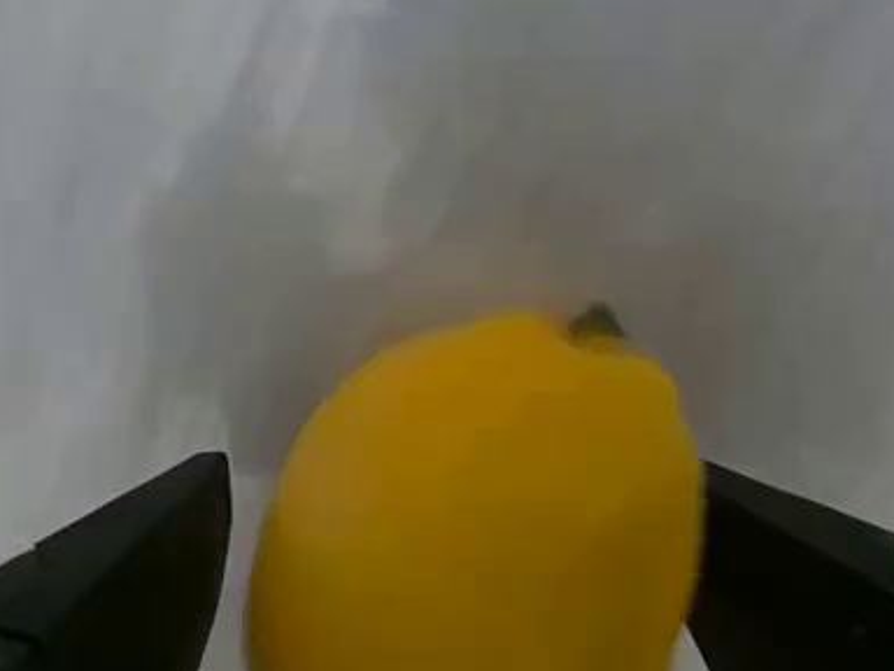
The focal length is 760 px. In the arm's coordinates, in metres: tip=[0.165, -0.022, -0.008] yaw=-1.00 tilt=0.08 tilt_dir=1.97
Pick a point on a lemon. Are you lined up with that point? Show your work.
Lemon: pixel (478, 551)
Where the gripper would land: (439, 497)
Offset right in the picture ≈ 0.003 m
Offset up in the picture ≈ 0.012 m (measured in the arm's xy plane; from this camera angle, the point appears below the landing spot)
Picture right, in the arm's axes = (cos(yaw), sin(yaw)) = (cos(-1.00), sin(-1.00)) = (0.540, -0.841)
Picture up, in the arm's axes = (-sin(yaw), cos(yaw)) = (0.841, 0.540)
Move = offset right × picture right + offset up × picture up = 0.003 × (0.540, -0.841) + 0.012 × (0.841, 0.540) = (0.012, 0.004) m
Target = tip + move = (0.165, -0.022) + (0.012, 0.004) = (0.177, -0.018) m
Length of the move = √(0.012² + 0.004²) = 0.013 m
Lined up (within 0.02 m)? 0.013 < 0.02, so yes
